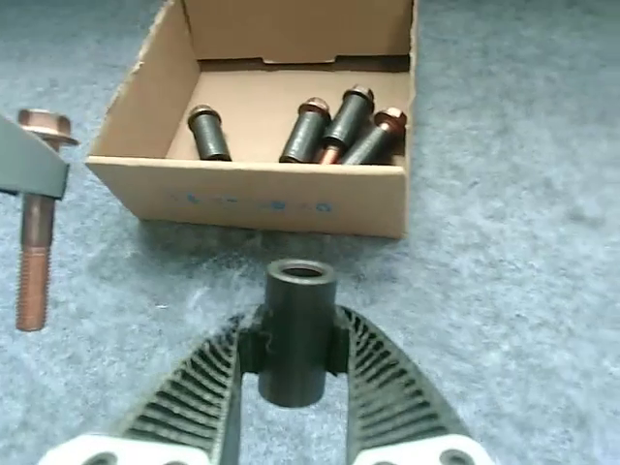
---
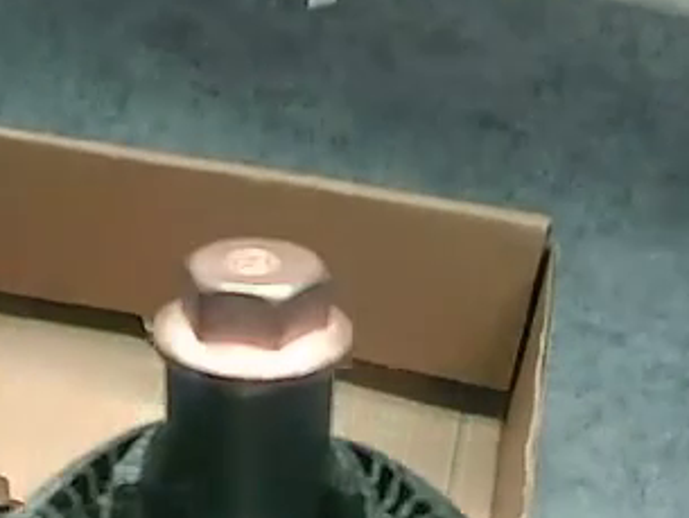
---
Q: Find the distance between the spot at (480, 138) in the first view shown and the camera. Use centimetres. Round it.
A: 25 centimetres.
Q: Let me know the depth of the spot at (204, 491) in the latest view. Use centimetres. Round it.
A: 11 centimetres.
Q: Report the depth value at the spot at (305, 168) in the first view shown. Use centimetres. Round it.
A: 19 centimetres.
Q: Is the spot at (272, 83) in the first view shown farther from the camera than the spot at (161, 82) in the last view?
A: Nope.
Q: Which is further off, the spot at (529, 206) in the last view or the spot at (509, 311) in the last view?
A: The spot at (529, 206) in the last view.
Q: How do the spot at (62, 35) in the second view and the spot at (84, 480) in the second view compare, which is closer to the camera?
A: The spot at (84, 480) in the second view.
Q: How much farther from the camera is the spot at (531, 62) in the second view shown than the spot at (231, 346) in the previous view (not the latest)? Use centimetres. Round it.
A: 24 centimetres.
